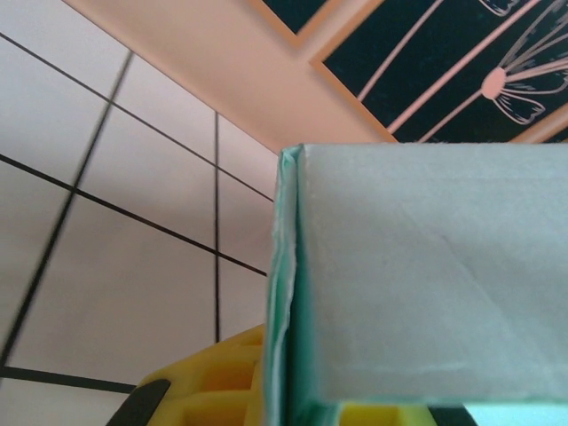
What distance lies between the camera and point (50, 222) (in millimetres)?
175

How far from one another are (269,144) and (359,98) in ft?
0.420

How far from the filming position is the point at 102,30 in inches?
12.46

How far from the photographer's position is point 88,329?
0.159m

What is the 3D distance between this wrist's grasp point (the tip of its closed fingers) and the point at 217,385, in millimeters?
28

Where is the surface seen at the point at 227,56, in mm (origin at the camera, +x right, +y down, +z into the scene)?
(-60, -174, 383)

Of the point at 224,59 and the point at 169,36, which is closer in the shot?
the point at 169,36

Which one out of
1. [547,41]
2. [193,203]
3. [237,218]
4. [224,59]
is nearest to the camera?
[193,203]

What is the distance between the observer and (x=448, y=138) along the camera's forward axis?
1.665 ft

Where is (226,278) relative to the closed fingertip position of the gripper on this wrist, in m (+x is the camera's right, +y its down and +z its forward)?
(-0.040, 0.010, 0.152)

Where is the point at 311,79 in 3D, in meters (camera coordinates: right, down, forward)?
(0.035, -0.161, 0.415)

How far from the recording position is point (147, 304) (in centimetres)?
18.8

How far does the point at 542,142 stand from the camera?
1.764 ft

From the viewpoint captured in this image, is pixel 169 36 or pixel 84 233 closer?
pixel 84 233

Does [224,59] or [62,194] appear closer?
[62,194]

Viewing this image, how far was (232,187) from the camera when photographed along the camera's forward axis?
323mm

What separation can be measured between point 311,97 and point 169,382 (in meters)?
0.412

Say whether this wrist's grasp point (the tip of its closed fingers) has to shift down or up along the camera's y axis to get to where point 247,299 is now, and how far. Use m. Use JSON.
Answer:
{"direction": "down", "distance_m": 0.025}

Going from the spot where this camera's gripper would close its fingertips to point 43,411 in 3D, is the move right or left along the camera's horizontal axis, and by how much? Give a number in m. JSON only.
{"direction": "left", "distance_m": 0.091}

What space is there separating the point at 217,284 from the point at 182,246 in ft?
0.114

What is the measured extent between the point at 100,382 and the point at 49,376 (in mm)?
20

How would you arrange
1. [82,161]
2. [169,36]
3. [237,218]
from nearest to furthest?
[82,161] → [237,218] → [169,36]

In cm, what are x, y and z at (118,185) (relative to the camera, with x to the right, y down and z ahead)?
(-10.5, -1.9, 22.4)

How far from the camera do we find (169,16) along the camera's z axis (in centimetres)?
34.8

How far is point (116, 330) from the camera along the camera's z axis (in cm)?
16.8

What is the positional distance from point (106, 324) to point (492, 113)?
0.532 metres

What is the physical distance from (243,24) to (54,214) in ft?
0.923
